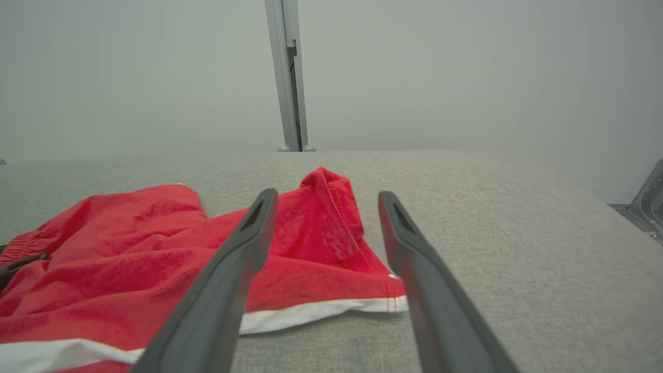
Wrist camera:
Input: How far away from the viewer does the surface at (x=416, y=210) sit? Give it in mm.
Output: 258 mm
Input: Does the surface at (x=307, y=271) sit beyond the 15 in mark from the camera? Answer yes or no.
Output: No
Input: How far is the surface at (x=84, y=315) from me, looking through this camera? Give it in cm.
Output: 13.7 cm
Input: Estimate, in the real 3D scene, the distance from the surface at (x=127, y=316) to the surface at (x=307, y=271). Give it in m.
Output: 0.103 m
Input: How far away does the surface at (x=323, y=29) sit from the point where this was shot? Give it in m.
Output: 0.537 m
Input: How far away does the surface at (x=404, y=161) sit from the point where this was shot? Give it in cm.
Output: 35.5 cm
